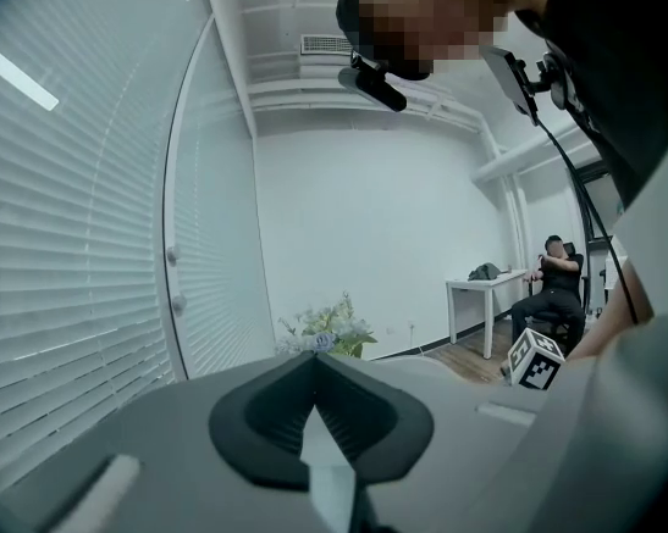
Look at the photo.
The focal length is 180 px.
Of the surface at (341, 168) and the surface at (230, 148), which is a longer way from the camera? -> the surface at (341, 168)
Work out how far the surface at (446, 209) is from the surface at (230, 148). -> 233.0 cm
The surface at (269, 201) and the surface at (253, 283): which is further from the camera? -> the surface at (269, 201)
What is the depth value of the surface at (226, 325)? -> 56.0 cm
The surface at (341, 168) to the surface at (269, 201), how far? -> 82.5 cm
